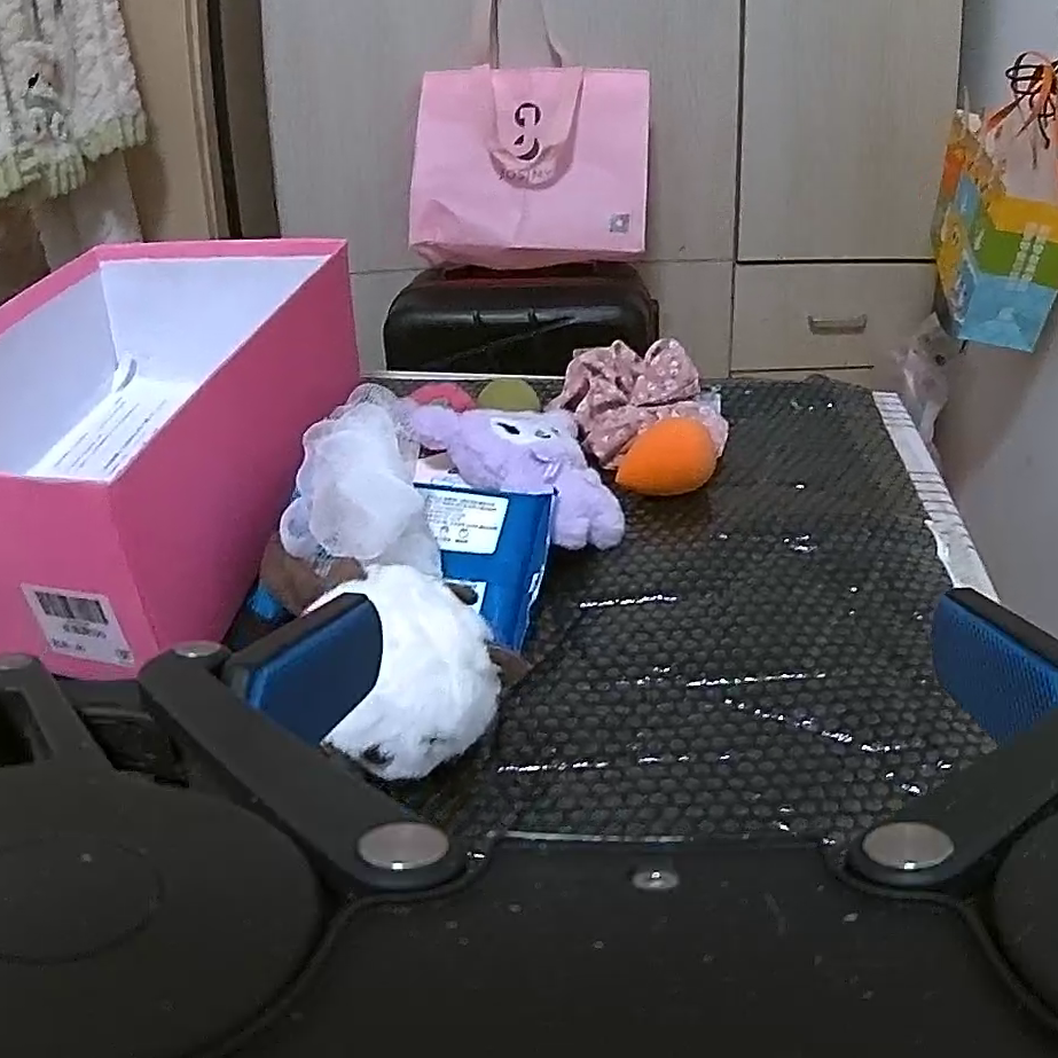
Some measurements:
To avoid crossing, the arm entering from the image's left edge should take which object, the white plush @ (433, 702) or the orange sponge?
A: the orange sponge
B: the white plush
B: the white plush

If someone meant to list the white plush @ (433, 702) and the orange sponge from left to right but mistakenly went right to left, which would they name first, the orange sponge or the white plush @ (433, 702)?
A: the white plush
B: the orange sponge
B: the orange sponge

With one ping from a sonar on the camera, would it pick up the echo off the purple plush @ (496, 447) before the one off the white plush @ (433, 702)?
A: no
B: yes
A: no

